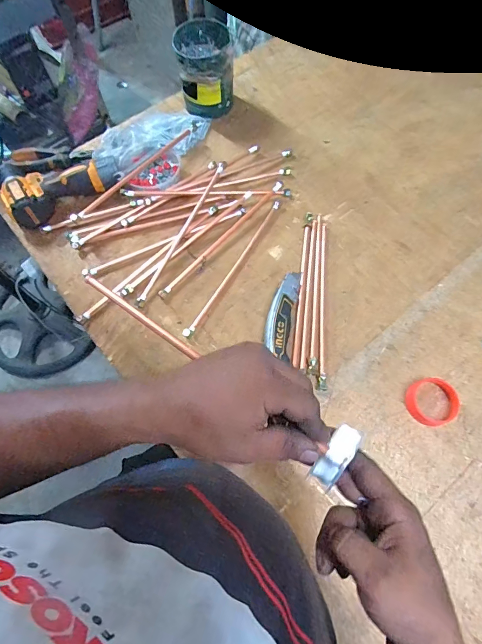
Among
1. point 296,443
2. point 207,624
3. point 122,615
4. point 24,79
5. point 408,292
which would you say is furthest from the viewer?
point 24,79

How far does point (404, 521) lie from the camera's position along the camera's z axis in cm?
25.7

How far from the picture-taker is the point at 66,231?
660mm

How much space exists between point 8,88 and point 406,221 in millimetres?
1793

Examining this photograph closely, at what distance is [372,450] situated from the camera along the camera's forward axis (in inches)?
20.64

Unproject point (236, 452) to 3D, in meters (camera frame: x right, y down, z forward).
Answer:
(-0.003, 0.085, 0.241)

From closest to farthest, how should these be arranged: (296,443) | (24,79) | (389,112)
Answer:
(296,443), (389,112), (24,79)

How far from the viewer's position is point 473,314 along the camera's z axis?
1.965ft

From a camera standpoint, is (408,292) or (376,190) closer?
(408,292)

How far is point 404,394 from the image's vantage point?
551 millimetres

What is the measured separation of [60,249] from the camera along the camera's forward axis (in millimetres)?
649

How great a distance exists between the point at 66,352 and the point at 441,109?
4.644 feet

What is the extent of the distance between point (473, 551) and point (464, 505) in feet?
0.18

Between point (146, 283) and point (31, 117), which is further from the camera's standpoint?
point (31, 117)

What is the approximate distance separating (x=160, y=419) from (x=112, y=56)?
2593 mm

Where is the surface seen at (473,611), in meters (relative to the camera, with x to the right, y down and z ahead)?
(0.287, 0.358, 0.454)

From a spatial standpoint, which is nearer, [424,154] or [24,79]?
[424,154]

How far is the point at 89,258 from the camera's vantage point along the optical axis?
25.55 inches

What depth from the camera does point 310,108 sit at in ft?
2.59

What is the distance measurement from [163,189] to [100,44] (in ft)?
6.74

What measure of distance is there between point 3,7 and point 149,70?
32.62 inches

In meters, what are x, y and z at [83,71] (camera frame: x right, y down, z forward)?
(-0.599, -0.952, 1.395)

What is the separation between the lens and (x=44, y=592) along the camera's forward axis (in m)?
0.15
